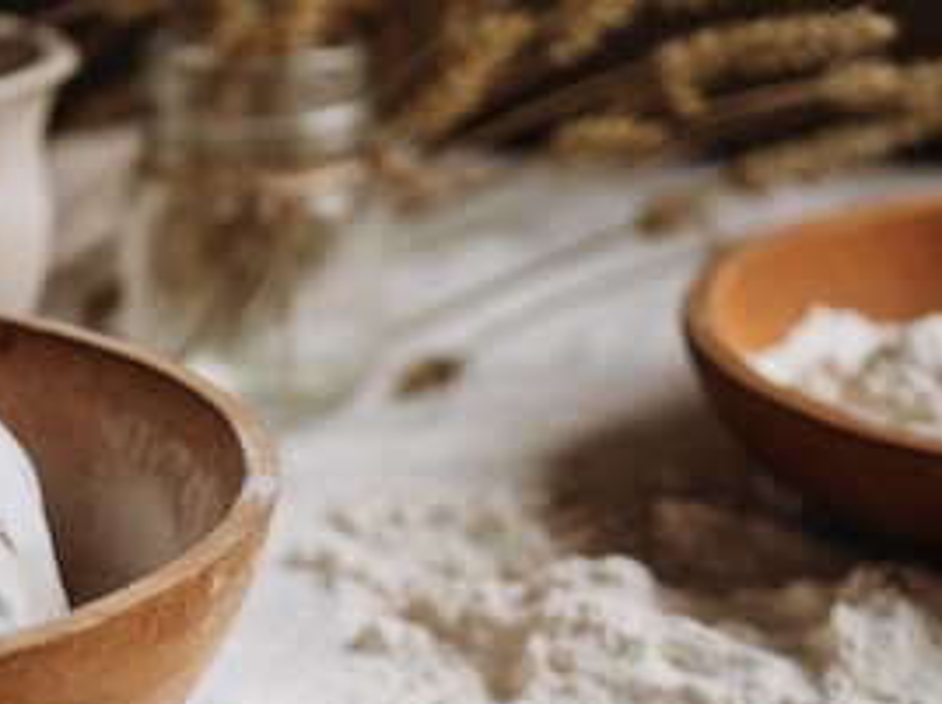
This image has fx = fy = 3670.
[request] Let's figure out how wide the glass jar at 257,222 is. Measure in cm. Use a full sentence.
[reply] A grasp on the glass jar at 257,222 requires a jaw opening of about 8.8cm.
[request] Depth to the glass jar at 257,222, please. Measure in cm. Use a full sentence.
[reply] The glass jar at 257,222 appears at a camera distance of 120.9cm.
